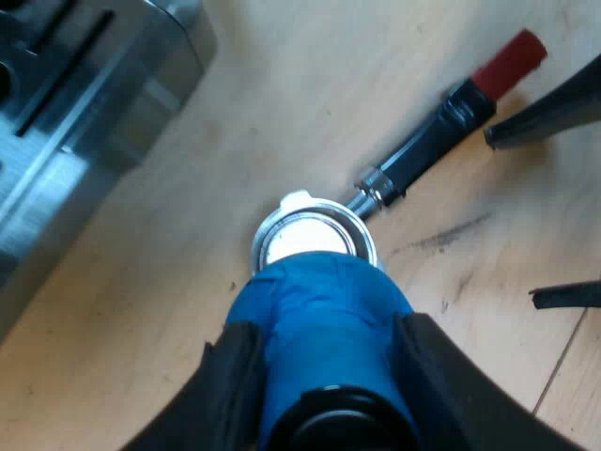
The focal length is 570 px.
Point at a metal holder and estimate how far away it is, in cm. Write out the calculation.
Position in the image: (315, 235)
Opposite edges: (255, 234), (365, 227)
Apparent span = √((365 − 255)² + (234 − 227)²) = 110 px
Actual span ≈ 5.3 cm
Distance from the camera = focal length × actual span ÷ apparent span = 570 × 5.3 ÷ 110 = 27.5 cm
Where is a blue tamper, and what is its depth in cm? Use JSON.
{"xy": [324, 309], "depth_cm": 12.7}
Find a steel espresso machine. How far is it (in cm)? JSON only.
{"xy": [65, 122], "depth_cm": 22.9}
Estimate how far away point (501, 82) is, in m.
0.303
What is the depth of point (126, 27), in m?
0.237
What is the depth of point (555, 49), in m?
0.341
